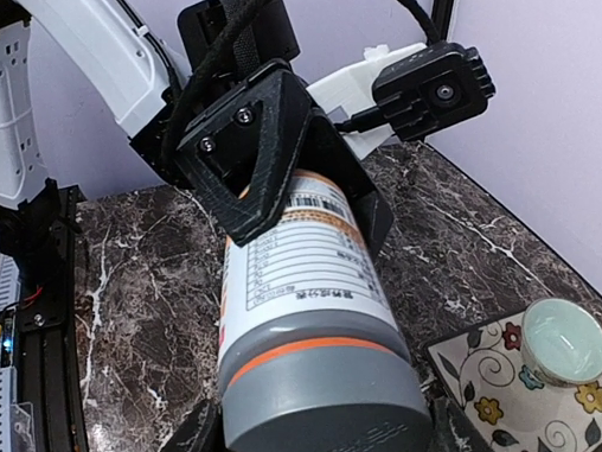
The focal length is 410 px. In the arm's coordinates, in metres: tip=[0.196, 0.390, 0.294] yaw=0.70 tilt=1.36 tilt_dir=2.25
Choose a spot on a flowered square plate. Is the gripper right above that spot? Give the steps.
Flowered square plate: at (542, 430)
Where the gripper would land: (325, 420)
Error right in the picture ≈ 0.268 m
Error up in the picture ≈ 0.099 m (measured in the arm's xy plane; from this camera angle, the point appears below the landing spot)
Picture right, in the arm's axes = (cos(yaw), sin(yaw)) = (cos(0.70), sin(0.70)) = (0.765, 0.644)
Picture up, in the arm's axes = (-sin(yaw), cos(yaw)) = (-0.644, 0.765)
Move = error right × picture right + error up × picture up = 0.268 × (0.765, 0.644) + 0.099 × (-0.644, 0.765) = (0.141, 0.248) m
Target = tip + move = (0.196, 0.390) + (0.141, 0.248) = (0.337, 0.638) m
Length of the move = √(0.141² + 0.248²) = 0.285 m
Lined up (within 0.02 m)? 0.285 ≥ 0.02, so no
